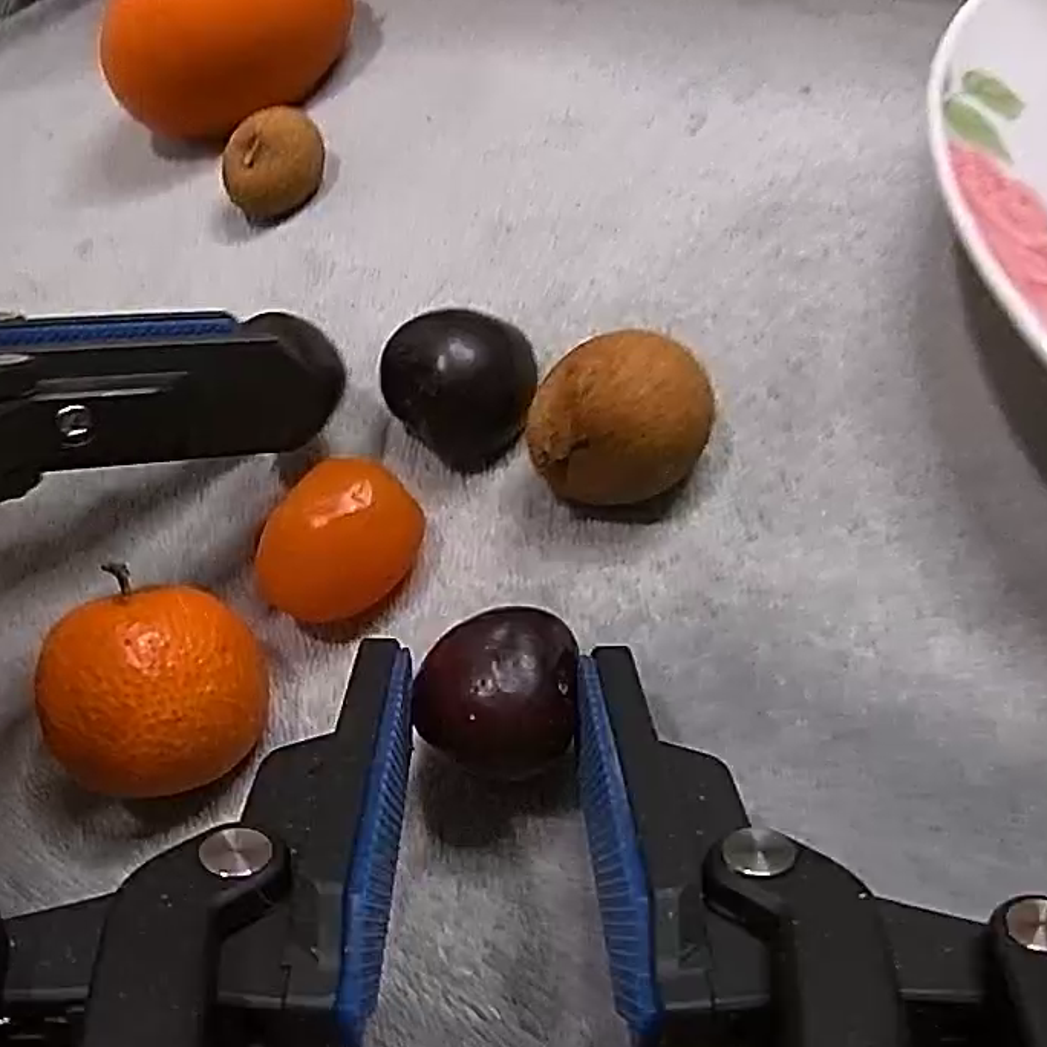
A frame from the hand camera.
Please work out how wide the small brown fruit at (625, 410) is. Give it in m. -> Roughly 0.029 meters
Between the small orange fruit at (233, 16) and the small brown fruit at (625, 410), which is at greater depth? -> The small orange fruit
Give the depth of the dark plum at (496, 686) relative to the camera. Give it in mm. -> Roughly 114 millimeters
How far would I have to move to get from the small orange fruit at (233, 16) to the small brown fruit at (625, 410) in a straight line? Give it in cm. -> Roughly 16.3 centimeters
